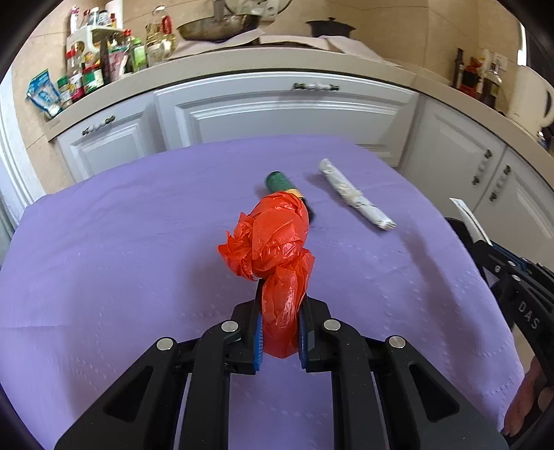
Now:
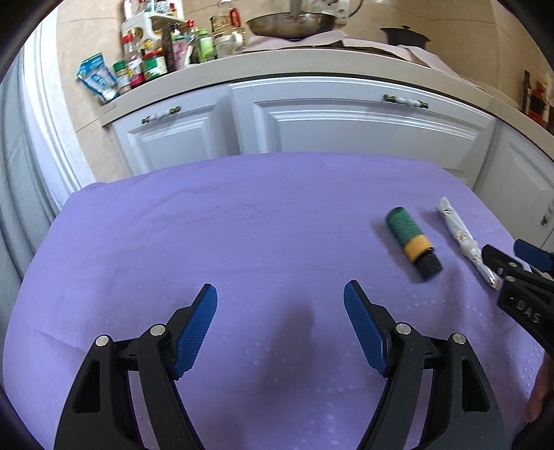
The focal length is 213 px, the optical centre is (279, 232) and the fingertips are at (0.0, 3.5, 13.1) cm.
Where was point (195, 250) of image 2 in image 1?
[124, 228]
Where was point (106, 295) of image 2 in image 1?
[62, 277]
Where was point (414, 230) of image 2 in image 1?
[287, 186]
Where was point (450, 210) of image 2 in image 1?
[331, 168]
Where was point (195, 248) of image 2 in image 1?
[123, 227]
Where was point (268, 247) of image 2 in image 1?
[176, 217]
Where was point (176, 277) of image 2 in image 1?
[111, 250]
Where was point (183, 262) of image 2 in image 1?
[115, 239]
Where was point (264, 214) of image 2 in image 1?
[177, 194]
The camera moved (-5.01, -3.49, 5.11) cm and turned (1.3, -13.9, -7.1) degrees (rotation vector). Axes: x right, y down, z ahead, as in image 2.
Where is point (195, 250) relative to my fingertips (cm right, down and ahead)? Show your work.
Same point in image 1: (124, 228)
Lens distortion: too large to triangulate
Estimated depth ≈ 18.5 cm
Right of the camera ≈ -7.8 cm
Down from the camera ≈ 1.7 cm
From the fingertips = (right, down, depth) − fingertips = (-7.8, 1.7, 18.5) − (0.0, 3.5, 13.1) = (-7.8, -1.8, 5.4) cm
Between the fingers? no
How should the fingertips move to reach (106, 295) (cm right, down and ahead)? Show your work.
Same point in image 1: (62, 277)
Lens distortion: too large to triangulate
Estimated depth ≈ 15.1 cm
Right of the camera ≈ -17.2 cm
Down from the camera ≈ 6.3 cm
From the fingertips = (right, down, depth) − fingertips = (-17.2, 6.3, 15.1) − (0.0, 3.5, 13.1) = (-17.2, 2.8, 2.0) cm
Between the fingers? no
